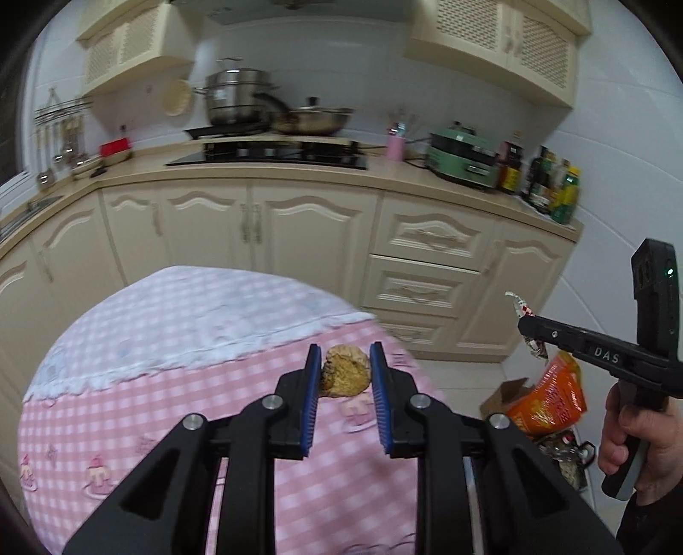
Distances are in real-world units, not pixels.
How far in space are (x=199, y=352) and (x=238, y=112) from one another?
0.961 m

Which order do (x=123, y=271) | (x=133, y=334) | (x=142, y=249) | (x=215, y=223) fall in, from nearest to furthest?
(x=133, y=334) < (x=215, y=223) < (x=142, y=249) < (x=123, y=271)

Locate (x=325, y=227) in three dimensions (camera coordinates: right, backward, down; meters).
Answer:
(-0.057, -0.816, -0.182)

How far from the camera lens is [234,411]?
224mm

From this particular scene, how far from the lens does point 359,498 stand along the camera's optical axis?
0.169m

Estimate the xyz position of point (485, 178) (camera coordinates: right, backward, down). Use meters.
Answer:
(0.495, -0.770, -0.375)

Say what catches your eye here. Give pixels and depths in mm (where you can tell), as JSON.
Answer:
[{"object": "cardboard trash box", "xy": [508, 395], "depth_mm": 937}, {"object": "pink checked tablecloth", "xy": [171, 406], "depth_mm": 209}, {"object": "orange bag", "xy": [551, 397], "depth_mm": 673}, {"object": "wrapper", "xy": [522, 308]}]

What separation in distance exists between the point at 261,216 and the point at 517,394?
1300 mm

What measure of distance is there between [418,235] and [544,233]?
493mm

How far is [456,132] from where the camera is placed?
2.492 feet

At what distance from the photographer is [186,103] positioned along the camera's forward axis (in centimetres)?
96.9

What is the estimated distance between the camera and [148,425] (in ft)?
0.603

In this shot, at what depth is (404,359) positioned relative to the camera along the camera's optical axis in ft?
0.976

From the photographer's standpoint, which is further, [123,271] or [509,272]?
[123,271]

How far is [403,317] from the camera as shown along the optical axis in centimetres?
101.8

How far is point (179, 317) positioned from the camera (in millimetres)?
308

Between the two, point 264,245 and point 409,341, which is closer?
point 264,245

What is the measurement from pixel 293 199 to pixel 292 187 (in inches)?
1.58
